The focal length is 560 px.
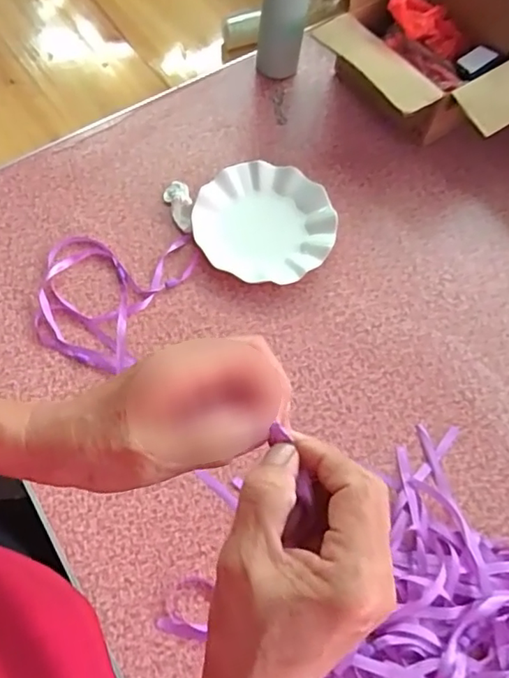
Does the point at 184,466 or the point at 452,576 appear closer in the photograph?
the point at 184,466

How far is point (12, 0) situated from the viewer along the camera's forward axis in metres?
0.92

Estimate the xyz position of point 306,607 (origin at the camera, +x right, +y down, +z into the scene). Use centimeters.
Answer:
(2.1, 11.1, 24.2)

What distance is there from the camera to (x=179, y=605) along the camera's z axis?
563mm

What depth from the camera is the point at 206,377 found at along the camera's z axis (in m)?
0.28

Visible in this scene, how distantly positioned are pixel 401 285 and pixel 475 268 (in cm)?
10.1

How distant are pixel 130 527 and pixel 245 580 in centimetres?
37.1

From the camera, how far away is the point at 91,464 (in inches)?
10.60

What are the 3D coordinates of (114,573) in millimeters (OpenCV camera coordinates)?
(-142, 234, 566)

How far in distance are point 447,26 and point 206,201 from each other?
1.399 ft

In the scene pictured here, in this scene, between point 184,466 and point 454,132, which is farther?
point 454,132

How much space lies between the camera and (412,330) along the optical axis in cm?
70.1

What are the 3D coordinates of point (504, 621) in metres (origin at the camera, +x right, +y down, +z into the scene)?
(0.233, 0.265, 0.569)

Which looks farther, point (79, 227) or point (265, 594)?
point (79, 227)

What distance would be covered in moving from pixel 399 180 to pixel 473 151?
121 mm

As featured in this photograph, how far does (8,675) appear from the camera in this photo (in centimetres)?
27.9

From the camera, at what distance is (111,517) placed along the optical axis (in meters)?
0.59

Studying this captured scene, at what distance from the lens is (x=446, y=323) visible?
0.71 meters

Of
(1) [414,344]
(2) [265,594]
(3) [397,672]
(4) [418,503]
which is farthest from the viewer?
(1) [414,344]

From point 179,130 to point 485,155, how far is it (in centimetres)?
44.1

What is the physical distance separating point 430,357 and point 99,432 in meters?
0.51

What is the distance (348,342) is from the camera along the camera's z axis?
689mm

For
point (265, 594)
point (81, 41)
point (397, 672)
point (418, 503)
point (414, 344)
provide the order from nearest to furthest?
point (265, 594), point (397, 672), point (418, 503), point (414, 344), point (81, 41)
